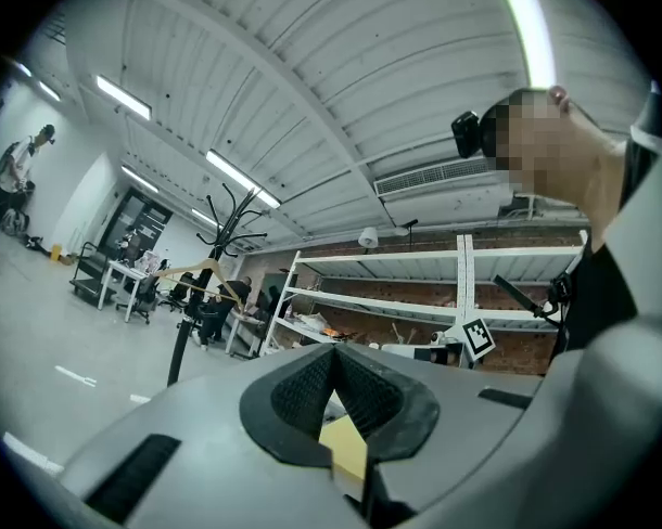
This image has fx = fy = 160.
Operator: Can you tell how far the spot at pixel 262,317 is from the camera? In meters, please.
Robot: about 3.03 metres
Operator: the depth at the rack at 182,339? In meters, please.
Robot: about 0.56 metres
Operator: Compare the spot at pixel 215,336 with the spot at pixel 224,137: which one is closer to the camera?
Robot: the spot at pixel 224,137
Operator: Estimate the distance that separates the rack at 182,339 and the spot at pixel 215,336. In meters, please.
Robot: about 3.03 metres
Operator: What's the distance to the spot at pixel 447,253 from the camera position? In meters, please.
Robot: about 1.10 metres
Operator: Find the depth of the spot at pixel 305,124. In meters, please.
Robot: about 1.40 metres
